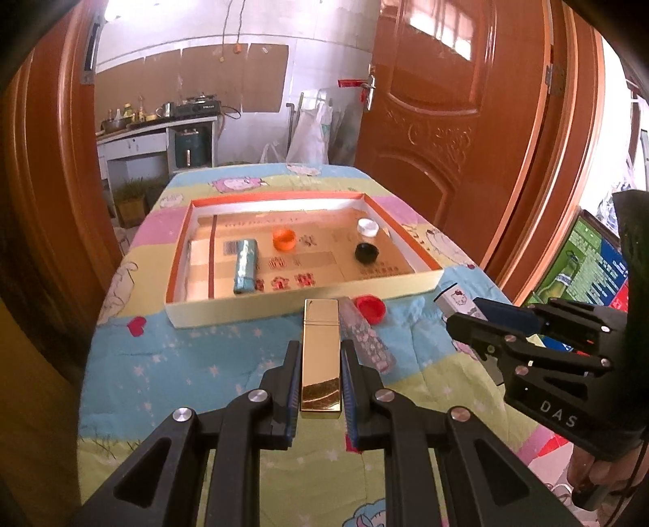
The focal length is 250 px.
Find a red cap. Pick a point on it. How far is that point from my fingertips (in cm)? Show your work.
Where the fingertips would meet: at (321, 348), depth: about 13.1 cm
Red cap: at (369, 308), depth: about 24.9 cm
Forward = object depth - fingertip depth = 24.9 - 13.1 = 11.8 cm
Right of the fingertips: about 4.8 cm
Down from the fingertips: about -0.9 cm
Straight-line distance = sqrt(forward^2 + right^2 + down^2) = sqrt(11.8^2 + 4.8^2 + (-0.9)^2) = 12.8 cm
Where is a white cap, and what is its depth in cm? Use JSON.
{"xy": [368, 226], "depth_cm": 36.0}
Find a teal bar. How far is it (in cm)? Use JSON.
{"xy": [246, 265], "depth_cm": 25.9}
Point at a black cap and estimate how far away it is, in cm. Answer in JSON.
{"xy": [367, 253], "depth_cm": 30.7}
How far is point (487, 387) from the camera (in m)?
0.190
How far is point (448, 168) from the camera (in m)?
0.641
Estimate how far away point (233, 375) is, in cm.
17.9
